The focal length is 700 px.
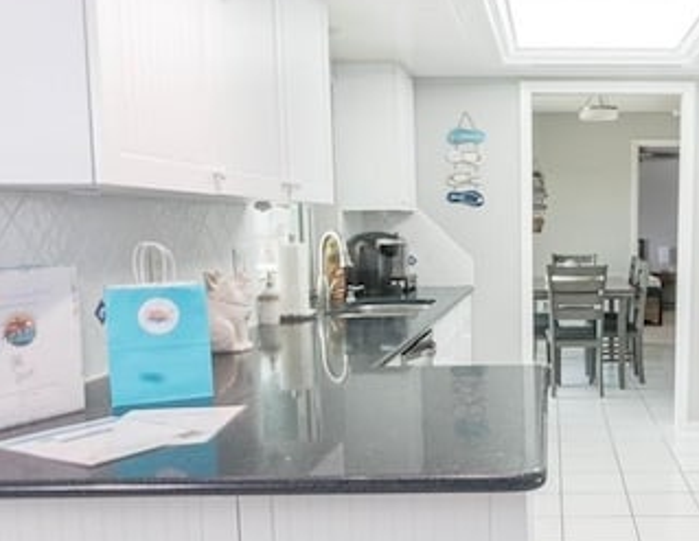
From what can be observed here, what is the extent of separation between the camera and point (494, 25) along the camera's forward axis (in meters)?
3.10

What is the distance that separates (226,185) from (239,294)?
486mm

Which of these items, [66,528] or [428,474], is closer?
[428,474]

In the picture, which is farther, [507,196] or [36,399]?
[507,196]

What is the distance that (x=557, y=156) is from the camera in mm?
7434

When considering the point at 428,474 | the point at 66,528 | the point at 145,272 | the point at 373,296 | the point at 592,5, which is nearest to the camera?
the point at 428,474

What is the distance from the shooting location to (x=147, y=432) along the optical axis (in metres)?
1.42

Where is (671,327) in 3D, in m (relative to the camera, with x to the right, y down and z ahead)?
(3.73, 0.65, 7.60)

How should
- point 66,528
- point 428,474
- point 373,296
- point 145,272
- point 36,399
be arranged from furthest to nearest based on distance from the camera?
1. point 373,296
2. point 145,272
3. point 36,399
4. point 66,528
5. point 428,474

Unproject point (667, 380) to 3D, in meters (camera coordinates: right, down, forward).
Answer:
(2.54, 0.87, 5.24)

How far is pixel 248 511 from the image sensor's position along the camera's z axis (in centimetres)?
126

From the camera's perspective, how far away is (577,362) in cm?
604

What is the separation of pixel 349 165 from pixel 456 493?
300 centimetres

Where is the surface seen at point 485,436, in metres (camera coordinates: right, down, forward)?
(0.25, 0.31, 1.27)

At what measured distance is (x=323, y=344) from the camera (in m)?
2.47

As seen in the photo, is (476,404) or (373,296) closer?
(476,404)

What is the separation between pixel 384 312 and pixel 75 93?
83.7 inches

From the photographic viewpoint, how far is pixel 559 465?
3511 millimetres

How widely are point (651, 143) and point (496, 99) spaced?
366 centimetres

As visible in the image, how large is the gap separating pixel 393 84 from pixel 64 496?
3166 mm

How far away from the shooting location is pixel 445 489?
110 centimetres

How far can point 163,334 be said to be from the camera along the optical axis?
5.43 feet

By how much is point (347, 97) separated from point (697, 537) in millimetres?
2806
